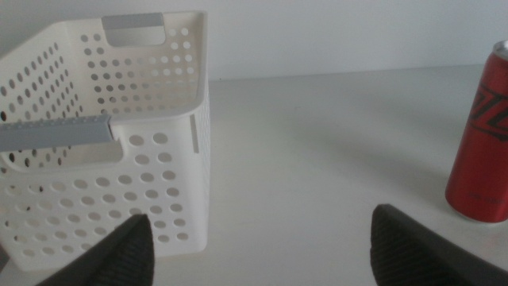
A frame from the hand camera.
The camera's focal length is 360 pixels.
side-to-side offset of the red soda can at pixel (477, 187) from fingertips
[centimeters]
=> Just about 18.0 centimeters to the right.
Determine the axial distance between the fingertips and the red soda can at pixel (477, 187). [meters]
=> That'd be 0.161 meters.
